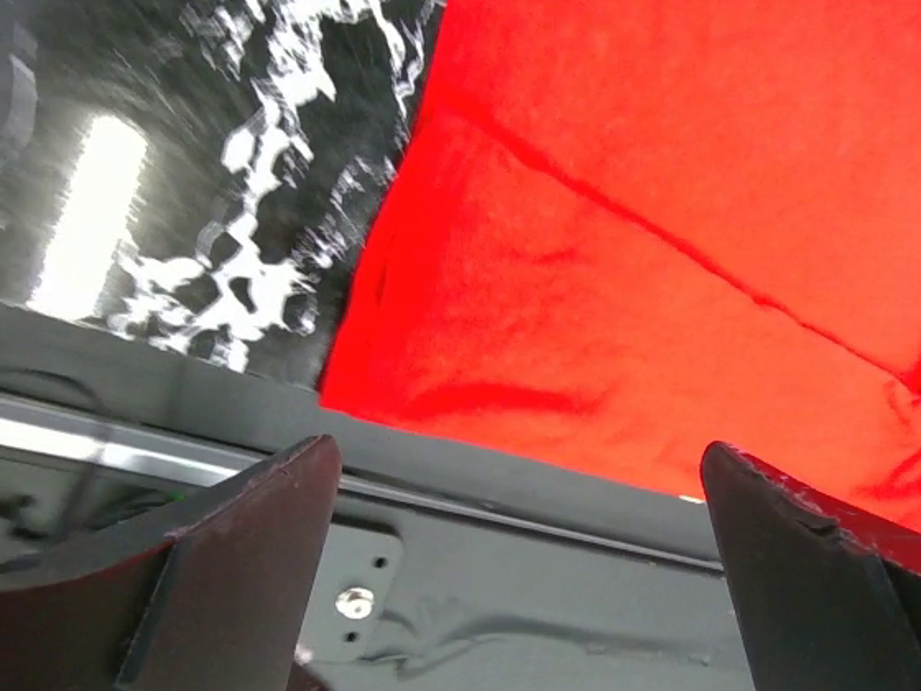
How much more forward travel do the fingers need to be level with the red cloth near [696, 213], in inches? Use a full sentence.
The forward offset of the red cloth from the gripper's fingertips along the approach axis is 7.7 inches.
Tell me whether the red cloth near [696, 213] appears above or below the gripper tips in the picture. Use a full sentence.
In the picture, the red cloth near [696, 213] is above the gripper tips.
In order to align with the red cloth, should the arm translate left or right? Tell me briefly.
Measured against the claw, the red cloth lies right.
